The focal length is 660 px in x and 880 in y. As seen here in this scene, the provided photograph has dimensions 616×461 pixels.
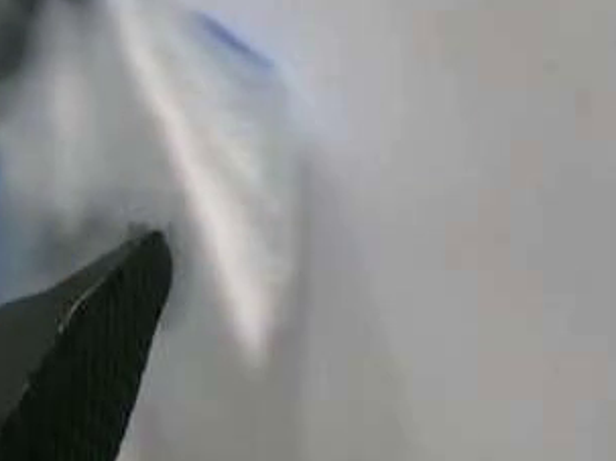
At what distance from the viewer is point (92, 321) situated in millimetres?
98

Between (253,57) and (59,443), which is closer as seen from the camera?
(59,443)

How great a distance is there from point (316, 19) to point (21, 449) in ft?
0.983

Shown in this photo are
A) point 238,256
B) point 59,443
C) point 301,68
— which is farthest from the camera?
point 301,68

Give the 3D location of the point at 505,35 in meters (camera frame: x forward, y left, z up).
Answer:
(0.349, -0.107, 0.079)

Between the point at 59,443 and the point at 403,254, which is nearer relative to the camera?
the point at 59,443

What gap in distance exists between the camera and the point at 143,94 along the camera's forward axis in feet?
1.053

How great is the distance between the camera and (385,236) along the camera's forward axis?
355 millimetres

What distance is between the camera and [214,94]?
0.324 meters

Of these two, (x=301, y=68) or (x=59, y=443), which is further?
(x=301, y=68)

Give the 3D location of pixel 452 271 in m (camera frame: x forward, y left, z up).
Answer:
(0.352, -0.079, -0.016)

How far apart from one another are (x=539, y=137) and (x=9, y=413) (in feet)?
1.042

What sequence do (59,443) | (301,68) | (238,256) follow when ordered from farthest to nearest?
1. (301,68)
2. (238,256)
3. (59,443)

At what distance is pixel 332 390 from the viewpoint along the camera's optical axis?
1.174ft

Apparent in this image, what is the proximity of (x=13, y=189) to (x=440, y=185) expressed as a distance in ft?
0.702

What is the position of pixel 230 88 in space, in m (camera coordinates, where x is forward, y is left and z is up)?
(0.332, 0.037, 0.053)

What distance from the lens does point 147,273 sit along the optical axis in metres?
0.115

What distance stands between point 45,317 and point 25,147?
262 millimetres

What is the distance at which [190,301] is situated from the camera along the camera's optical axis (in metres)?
0.300

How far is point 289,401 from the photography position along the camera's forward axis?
0.359 metres

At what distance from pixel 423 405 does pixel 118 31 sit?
0.696 feet

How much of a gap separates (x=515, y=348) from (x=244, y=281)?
155 millimetres

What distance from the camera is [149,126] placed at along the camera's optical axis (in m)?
0.318
